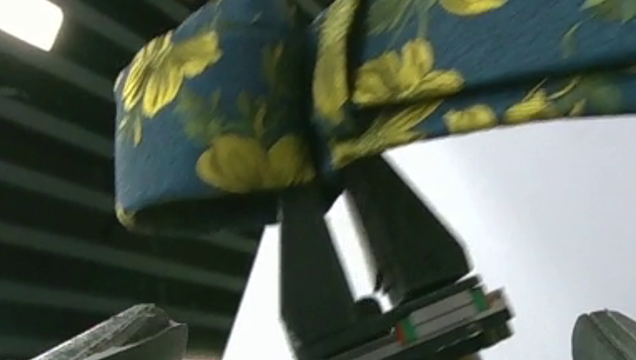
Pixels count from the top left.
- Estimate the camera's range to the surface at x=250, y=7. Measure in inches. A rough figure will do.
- Estimated at 8 in.
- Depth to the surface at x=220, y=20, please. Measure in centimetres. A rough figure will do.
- It's roughly 21 cm from the lens.
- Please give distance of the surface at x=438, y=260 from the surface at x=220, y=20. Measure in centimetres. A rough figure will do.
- 9 cm or so.
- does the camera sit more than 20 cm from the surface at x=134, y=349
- no
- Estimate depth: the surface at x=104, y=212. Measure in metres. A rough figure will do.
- Around 2.05 m.
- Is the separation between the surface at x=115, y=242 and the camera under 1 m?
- no
